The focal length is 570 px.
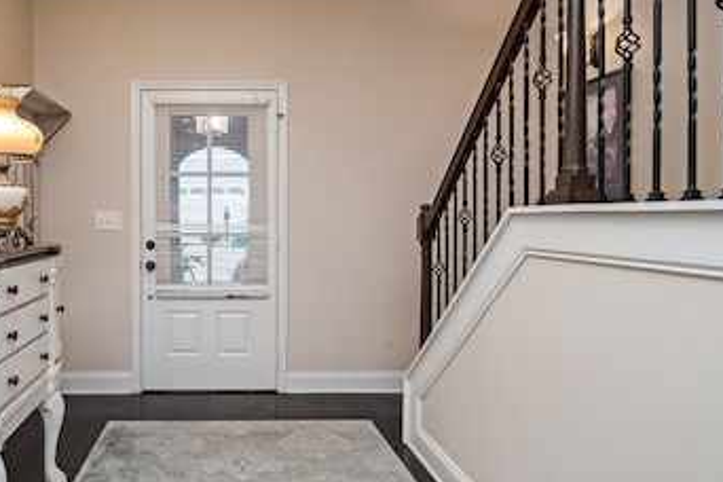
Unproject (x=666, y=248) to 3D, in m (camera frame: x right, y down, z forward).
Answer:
(0.67, 0.01, 1.45)

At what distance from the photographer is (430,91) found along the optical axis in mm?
3983

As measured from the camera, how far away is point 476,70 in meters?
4.04

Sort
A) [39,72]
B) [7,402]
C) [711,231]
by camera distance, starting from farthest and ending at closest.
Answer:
[39,72]
[7,402]
[711,231]

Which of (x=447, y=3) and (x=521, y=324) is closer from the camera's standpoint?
(x=521, y=324)

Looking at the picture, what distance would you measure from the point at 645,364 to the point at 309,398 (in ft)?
8.43

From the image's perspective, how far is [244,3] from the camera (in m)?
3.68

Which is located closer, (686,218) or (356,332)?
(686,218)

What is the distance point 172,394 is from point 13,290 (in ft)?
6.79

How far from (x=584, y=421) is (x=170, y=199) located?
9.26ft

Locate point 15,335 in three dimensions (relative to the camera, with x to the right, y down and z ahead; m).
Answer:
(-1.21, 0.33, 1.83)

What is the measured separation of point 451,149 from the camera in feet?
13.2

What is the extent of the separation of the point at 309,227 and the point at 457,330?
1604 mm

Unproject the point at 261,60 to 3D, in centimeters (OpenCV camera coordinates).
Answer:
(-69, -121, 373)

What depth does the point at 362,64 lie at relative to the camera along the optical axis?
12.7 feet

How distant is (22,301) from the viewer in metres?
1.88

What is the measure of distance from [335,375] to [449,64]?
7.33 feet

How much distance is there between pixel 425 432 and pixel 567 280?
4.43ft

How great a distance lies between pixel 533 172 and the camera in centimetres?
415

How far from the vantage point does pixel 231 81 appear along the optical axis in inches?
145

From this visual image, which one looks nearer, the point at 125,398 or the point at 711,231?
the point at 711,231

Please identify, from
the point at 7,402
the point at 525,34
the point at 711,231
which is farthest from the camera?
the point at 525,34

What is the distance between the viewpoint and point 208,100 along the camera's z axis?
3.67m
